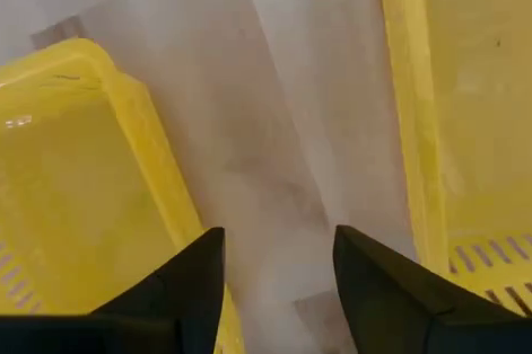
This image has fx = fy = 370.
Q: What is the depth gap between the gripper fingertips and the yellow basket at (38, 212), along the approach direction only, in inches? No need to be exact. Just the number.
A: 2
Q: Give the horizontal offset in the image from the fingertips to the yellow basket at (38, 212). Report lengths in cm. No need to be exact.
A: left: 11
